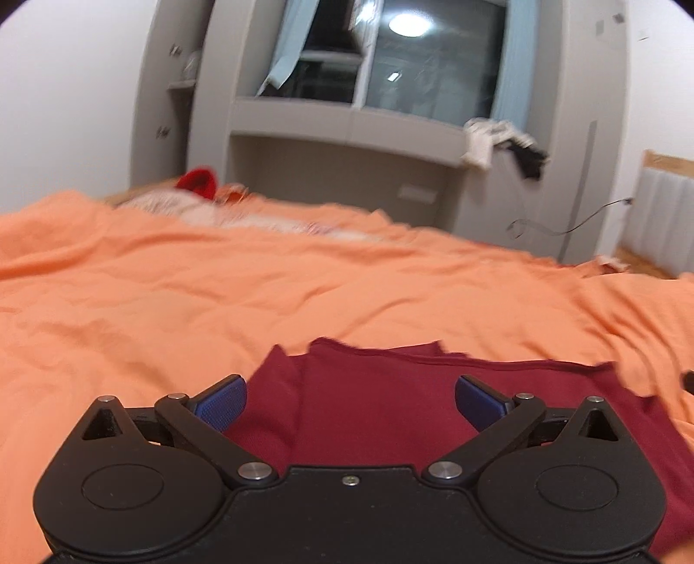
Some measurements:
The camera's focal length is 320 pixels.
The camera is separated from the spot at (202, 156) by 166 centimetres.
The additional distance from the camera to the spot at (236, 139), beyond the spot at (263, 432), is 152 centimetres.
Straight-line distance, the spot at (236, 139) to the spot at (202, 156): 23 centimetres.
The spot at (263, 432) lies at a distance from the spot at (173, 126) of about 226 centimetres.
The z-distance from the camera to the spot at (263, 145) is 210 centimetres.
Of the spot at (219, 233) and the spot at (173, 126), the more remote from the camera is the spot at (173, 126).
